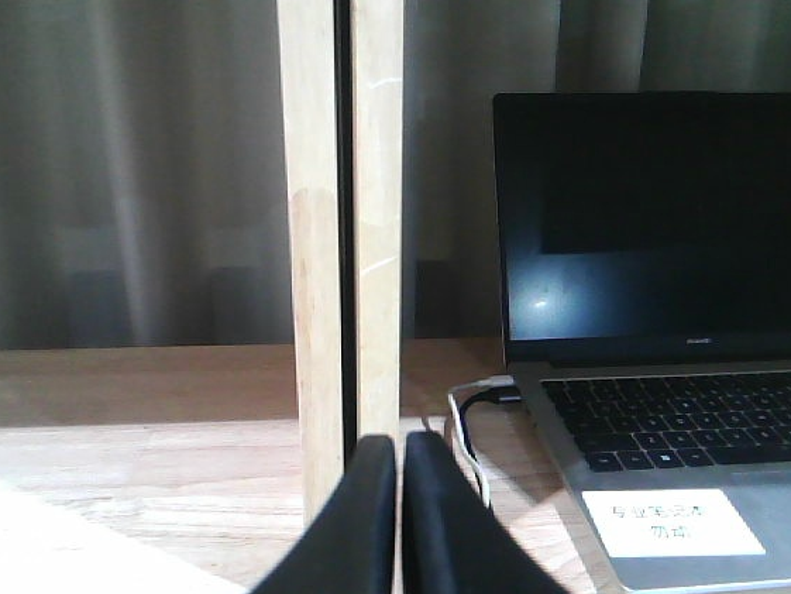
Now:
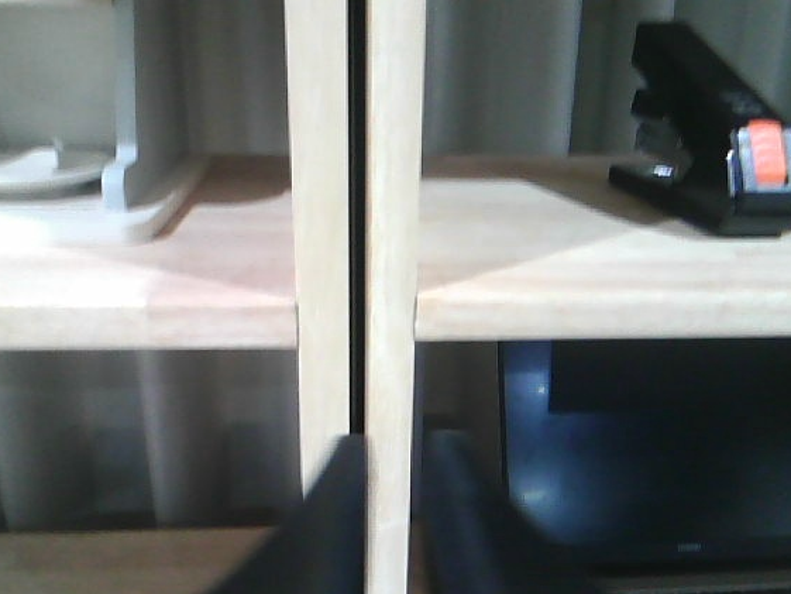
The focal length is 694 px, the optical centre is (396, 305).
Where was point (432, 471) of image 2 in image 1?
on the gripper
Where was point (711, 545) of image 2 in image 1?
[721, 338]
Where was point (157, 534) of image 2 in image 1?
[137, 350]
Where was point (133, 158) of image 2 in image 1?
out of view
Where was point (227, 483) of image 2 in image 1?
[212, 318]
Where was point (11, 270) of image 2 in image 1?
out of view
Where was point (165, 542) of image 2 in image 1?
[146, 355]
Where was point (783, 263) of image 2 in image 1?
out of view
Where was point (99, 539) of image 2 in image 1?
[75, 353]
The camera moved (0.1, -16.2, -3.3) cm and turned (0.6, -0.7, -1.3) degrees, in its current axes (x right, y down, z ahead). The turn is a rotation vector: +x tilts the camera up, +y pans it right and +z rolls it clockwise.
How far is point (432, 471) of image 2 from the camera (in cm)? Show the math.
In image 1: it moves with the camera, so can't triangulate
Depth ≈ 9.8 cm
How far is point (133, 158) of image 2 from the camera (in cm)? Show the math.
In image 1: out of view, so can't triangulate
Depth ≈ 35.1 cm
